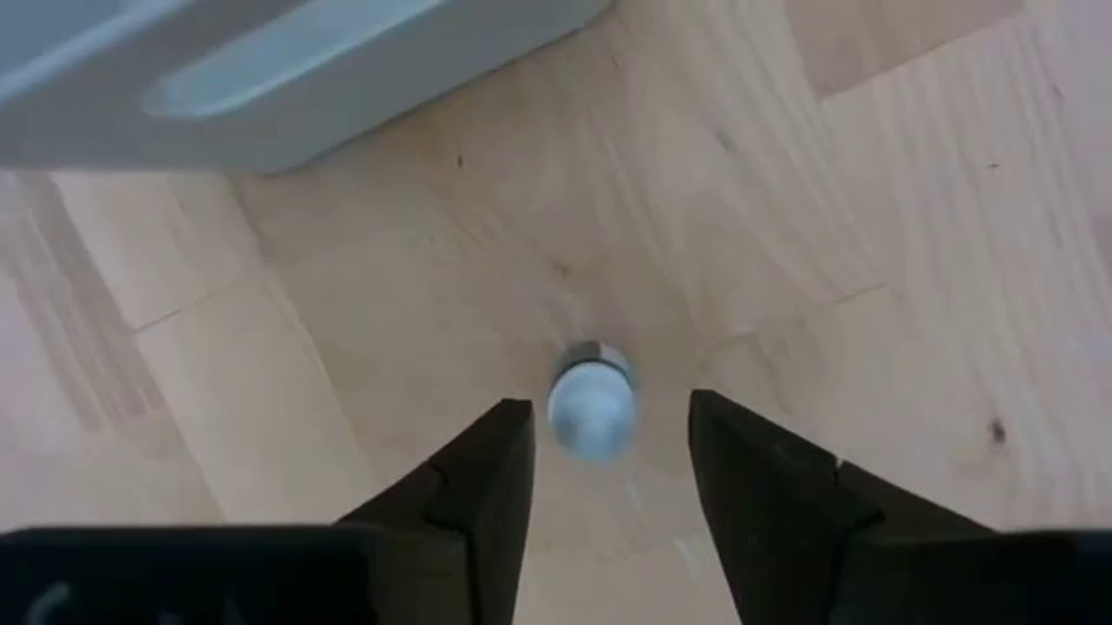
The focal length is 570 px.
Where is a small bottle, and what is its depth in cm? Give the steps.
Pixel: (593, 400)
Endpoints: (553, 386), (636, 417)
Size in pixels = √((636 − 553)² + (417 − 386)²) = 89 px
Real size ≈ 1.7 cm
Depth = focal length × real size ÷ size in pixels = 570 × 1.7 ÷ 89 = 10.9 cm
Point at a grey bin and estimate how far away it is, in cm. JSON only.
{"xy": [152, 84], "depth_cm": 7.1}
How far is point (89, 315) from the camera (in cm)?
15.1
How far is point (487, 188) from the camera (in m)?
0.138
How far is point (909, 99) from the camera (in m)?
0.127
